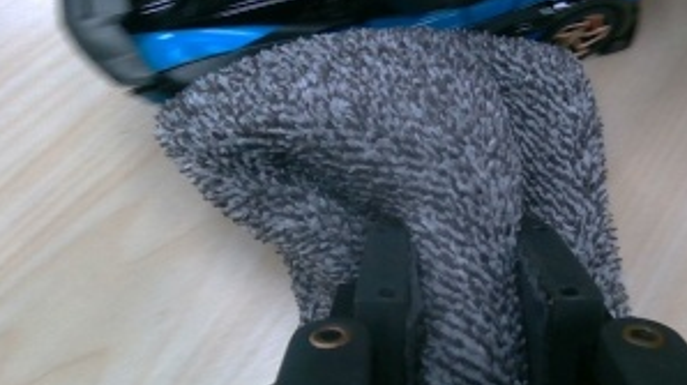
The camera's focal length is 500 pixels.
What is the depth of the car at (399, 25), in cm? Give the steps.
True span ≈ 14.2 cm
Edges: (65, 25), (637, 25)
Span in pixels = 637 - 65 = 572 px
Depth = focal length × true span / span in pixels = 500 × 14.2 / 572 = 12.4 cm
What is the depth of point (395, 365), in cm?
6.6
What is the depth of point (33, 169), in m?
0.13
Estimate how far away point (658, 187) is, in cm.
13.2
